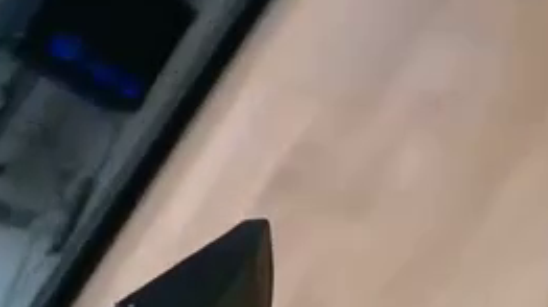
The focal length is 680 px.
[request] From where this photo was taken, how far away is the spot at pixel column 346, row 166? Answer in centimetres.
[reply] Roughly 35.1 centimeters.
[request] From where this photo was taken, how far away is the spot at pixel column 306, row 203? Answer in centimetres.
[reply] Roughly 36.2 centimeters.
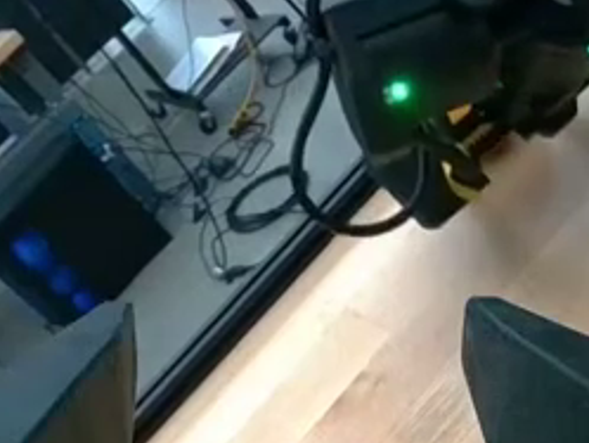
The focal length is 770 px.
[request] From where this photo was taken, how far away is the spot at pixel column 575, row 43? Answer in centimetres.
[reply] Roughly 32.5 centimeters.
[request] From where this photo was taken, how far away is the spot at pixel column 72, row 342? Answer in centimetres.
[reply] Roughly 8.8 centimeters.
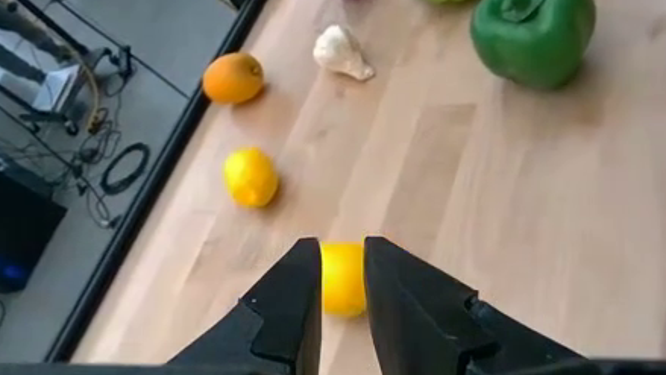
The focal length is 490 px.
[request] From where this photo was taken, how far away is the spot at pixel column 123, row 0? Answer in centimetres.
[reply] Roughly 379.3 centimeters.
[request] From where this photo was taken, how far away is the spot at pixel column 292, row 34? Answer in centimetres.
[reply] Roughly 61.7 centimeters.
